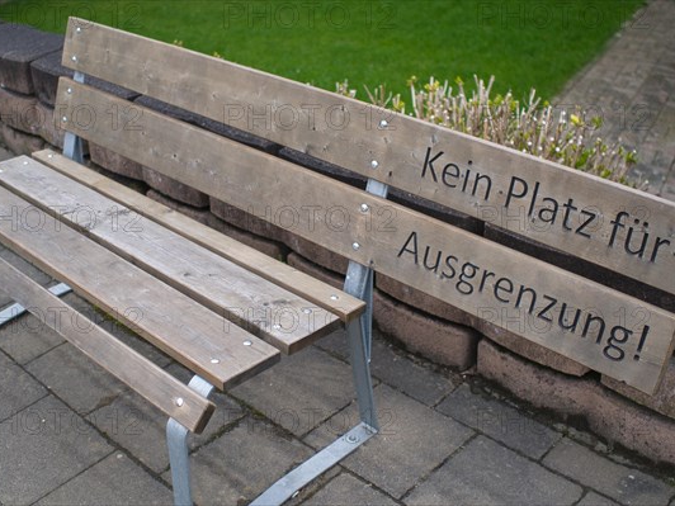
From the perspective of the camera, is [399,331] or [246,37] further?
[246,37]

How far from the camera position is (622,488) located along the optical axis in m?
2.70

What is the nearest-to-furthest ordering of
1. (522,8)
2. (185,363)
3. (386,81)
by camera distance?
1. (185,363)
2. (386,81)
3. (522,8)

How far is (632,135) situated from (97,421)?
3710 mm

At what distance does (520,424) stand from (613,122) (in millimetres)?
3124

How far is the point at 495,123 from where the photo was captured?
356 cm

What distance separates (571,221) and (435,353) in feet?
3.49

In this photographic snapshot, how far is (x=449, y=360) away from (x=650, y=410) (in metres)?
0.73

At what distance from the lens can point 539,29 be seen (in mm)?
6929

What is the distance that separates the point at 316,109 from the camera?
2.80m

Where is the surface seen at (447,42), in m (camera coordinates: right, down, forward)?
(0.78, -1.50, 6.54)

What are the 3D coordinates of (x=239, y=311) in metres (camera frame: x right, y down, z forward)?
(-0.27, 0.16, 2.55)

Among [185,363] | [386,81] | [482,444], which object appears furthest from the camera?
[386,81]

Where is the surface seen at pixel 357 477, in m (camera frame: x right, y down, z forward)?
(0.06, 0.68, 2.79)

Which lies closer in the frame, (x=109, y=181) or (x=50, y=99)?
(x=109, y=181)

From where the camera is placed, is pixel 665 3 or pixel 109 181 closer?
pixel 109 181

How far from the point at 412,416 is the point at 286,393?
0.45 m

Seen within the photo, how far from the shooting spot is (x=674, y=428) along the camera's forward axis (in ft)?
8.77

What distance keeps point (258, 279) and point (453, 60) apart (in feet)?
12.7

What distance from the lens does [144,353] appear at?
3.41 meters

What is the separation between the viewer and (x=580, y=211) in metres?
2.26

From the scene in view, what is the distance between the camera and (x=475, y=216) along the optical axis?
2504 millimetres

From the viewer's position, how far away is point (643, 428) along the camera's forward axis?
274 cm
